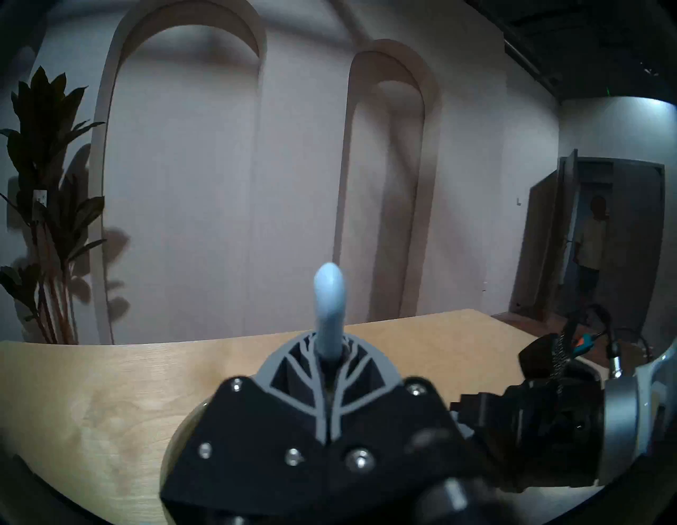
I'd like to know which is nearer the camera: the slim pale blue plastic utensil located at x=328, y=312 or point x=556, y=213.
The slim pale blue plastic utensil located at x=328, y=312

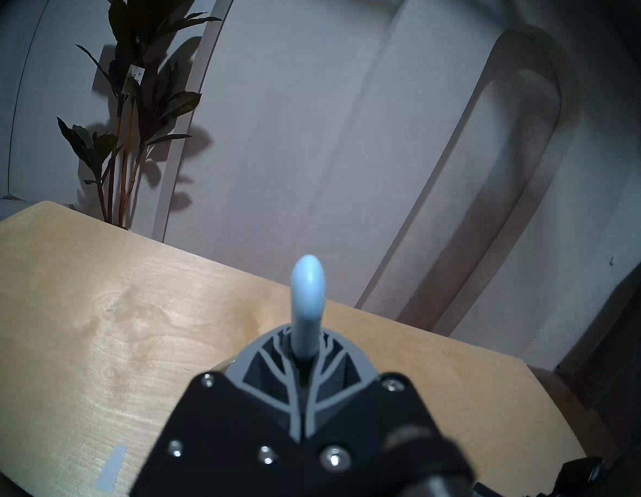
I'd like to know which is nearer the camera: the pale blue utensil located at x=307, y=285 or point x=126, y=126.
The pale blue utensil located at x=307, y=285

